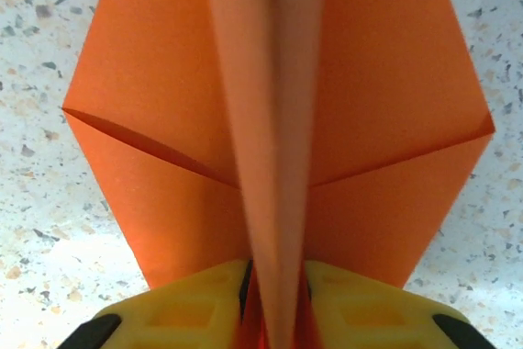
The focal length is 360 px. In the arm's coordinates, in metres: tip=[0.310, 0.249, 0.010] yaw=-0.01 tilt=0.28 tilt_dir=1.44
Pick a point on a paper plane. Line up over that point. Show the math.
Paper plane: at (378, 85)
Where the gripper would land: (274, 277)
Offset right in the picture ≈ 0.025 m
Offset up in the picture ≈ 0.048 m
Picture right, in the arm's axes = (cos(yaw), sin(yaw)) = (cos(-0.01), sin(-0.01)) = (1.000, -0.010)
Picture up, in the arm's axes = (-sin(yaw), cos(yaw)) = (0.010, 1.000)
Move = offset right × picture right + offset up × picture up = 0.025 × (1.000, -0.010) + 0.048 × (0.010, 1.000) = (0.025, 0.048) m
Goal = tip + move = (0.310, 0.249) + (0.025, 0.048) = (0.335, 0.297) m
Distance to move = √(0.025² + 0.048²) = 0.054 m
Already lined up (within 0.02 m)? 0.054 ≥ 0.02, so no
